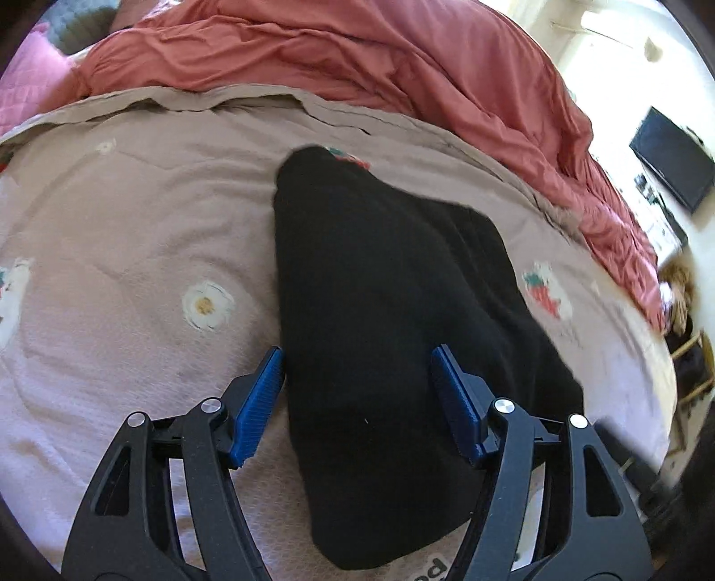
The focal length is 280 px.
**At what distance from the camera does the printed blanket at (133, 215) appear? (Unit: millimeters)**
The camera is 165 millimeters from the printed blanket at (133, 215).

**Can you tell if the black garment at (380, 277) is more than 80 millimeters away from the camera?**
yep

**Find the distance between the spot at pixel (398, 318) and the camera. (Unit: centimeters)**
13.0 centimeters, roughly.

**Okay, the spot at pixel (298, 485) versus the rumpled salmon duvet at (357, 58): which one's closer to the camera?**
The nearer one is the spot at pixel (298, 485).

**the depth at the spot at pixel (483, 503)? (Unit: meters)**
Roughly 0.044 meters from the viewpoint.

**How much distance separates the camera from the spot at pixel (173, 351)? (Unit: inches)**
4.9 inches or so.

